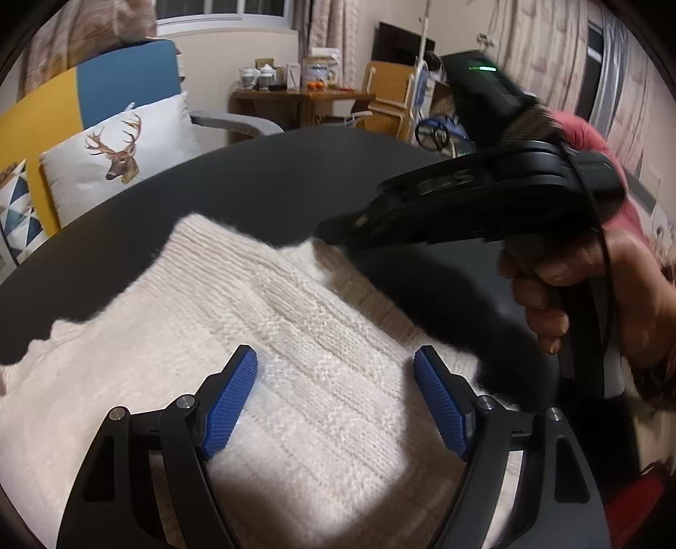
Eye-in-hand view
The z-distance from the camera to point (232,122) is 58.1 cm.
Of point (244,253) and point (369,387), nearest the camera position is point (369,387).
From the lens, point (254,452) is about 8.8 cm away.
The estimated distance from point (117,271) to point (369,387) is 22.5 cm.
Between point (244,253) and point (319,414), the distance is 10.5 cm.
